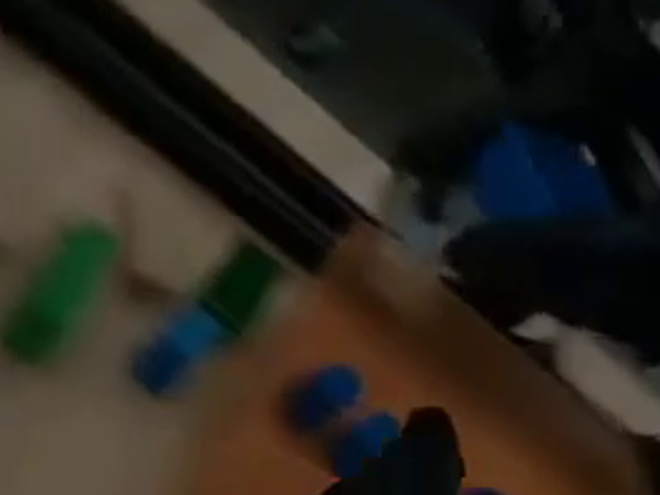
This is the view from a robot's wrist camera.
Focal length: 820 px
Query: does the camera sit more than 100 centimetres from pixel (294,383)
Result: No.
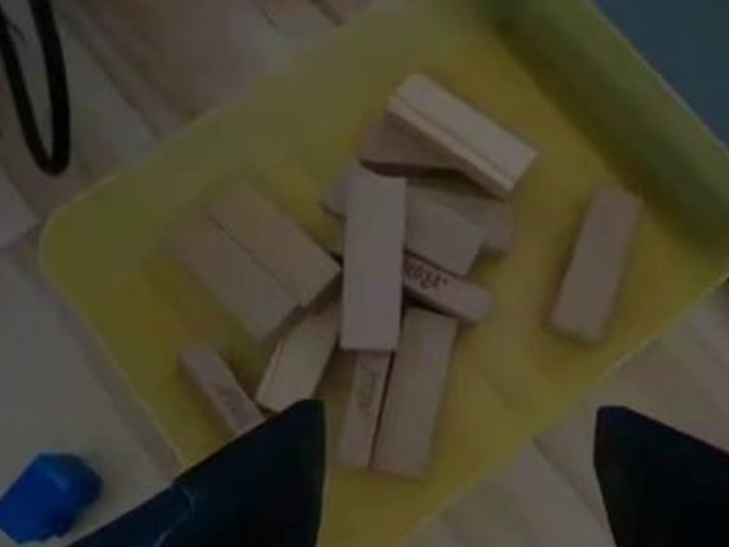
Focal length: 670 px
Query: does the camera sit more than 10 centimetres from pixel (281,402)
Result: Yes.
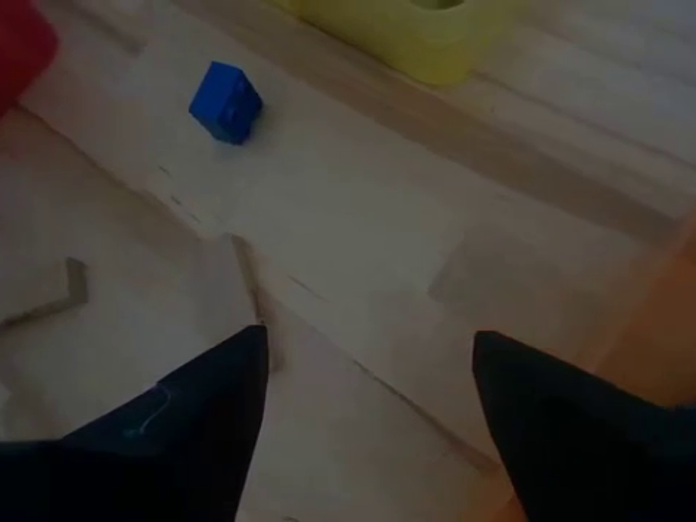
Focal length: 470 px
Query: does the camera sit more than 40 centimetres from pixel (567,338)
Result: No.
